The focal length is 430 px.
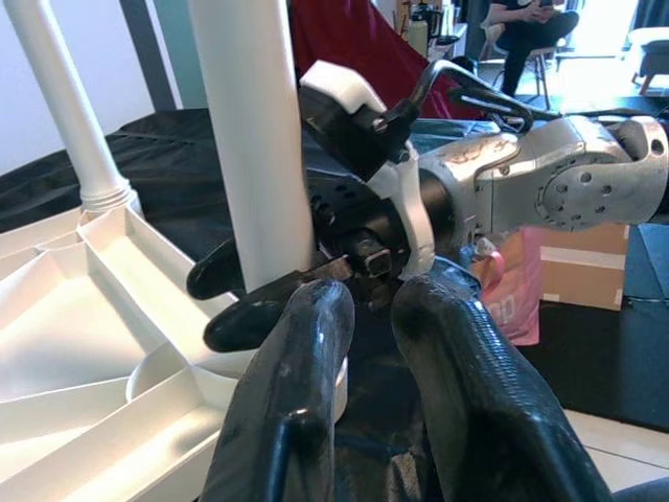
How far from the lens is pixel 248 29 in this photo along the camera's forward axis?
0.527 ft

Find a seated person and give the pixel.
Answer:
(528, 31)

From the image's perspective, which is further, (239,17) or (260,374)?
(239,17)

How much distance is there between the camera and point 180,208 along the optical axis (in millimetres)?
449

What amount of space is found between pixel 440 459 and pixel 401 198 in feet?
0.498

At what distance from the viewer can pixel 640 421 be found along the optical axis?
3.031 ft

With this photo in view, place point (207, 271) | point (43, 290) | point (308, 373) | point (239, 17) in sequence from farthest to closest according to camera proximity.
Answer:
point (43, 290) > point (207, 271) > point (239, 17) > point (308, 373)

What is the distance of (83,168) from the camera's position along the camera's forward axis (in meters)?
0.409

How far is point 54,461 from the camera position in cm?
19.0

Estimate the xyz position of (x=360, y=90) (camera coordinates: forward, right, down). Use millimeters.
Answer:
(191, 11, -72)

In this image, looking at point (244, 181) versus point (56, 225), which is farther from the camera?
point (56, 225)

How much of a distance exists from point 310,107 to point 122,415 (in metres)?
0.171

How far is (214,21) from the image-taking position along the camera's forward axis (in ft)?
0.523

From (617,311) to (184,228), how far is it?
122.1cm

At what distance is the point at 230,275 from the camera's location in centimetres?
23.1

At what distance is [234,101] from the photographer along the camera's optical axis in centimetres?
17.4

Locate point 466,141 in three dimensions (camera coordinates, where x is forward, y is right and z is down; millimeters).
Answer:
(245, 75, -63)

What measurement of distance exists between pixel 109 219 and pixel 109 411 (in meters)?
0.220

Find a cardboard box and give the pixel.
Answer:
(585, 276)
